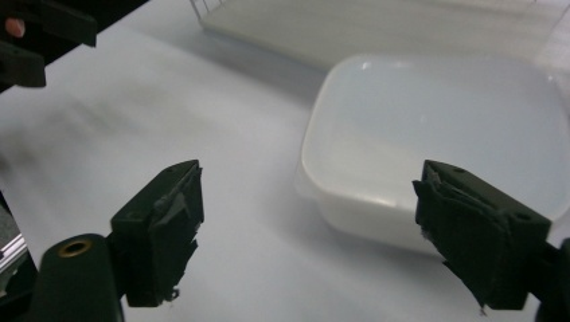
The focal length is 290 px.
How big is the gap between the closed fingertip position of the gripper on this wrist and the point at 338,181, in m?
0.039

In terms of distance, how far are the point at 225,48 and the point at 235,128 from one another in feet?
0.442

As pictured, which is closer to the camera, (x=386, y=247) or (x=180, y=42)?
(x=386, y=247)

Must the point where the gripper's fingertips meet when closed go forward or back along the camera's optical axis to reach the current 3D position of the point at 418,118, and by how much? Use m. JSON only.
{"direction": "forward", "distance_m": 0.047}

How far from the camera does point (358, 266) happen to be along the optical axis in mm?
186

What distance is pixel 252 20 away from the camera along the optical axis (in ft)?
1.166

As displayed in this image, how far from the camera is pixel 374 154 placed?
0.496ft

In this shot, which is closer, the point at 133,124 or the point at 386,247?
the point at 386,247

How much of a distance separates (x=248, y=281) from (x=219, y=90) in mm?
201

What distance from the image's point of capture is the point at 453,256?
0.257 feet

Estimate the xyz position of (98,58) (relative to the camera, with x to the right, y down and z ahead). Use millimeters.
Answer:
(-260, -144, 406)

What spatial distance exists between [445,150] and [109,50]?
452 mm

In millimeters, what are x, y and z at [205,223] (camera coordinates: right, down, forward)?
(-62, 49, 227)

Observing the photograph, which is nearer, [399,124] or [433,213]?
[433,213]

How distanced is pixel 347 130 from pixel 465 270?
0.100 meters

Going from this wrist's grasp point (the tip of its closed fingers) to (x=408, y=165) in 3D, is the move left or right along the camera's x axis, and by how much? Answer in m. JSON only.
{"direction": "right", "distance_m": 0.053}

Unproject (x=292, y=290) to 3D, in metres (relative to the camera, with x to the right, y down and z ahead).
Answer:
(0.005, 0.083, 0.186)

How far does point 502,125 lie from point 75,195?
332 mm

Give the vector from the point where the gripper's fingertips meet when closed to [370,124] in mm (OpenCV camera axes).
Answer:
(39, -27, 51)

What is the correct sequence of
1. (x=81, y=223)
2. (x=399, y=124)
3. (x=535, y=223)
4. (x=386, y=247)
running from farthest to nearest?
(x=81, y=223) > (x=386, y=247) > (x=399, y=124) > (x=535, y=223)

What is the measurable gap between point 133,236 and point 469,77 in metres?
0.187

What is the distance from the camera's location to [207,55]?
357mm

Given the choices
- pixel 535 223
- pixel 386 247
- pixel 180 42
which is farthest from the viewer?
pixel 180 42

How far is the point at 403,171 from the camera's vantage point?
144mm

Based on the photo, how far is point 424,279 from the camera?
0.173 meters

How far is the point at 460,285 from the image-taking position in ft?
0.549

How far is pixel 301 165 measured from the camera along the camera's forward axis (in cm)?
15.9
